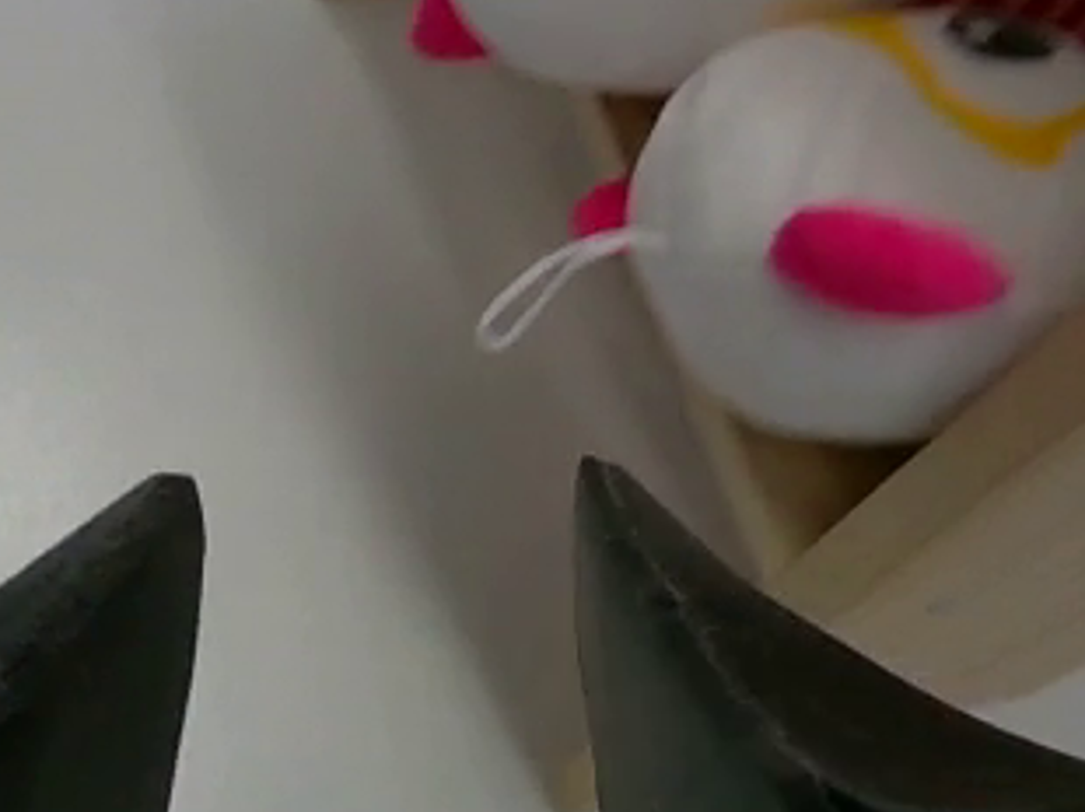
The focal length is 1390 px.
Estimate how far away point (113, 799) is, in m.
0.108
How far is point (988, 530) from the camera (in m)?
0.258
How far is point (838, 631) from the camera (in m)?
0.306
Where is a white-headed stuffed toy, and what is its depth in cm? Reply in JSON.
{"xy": [866, 204], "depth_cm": 23.6}
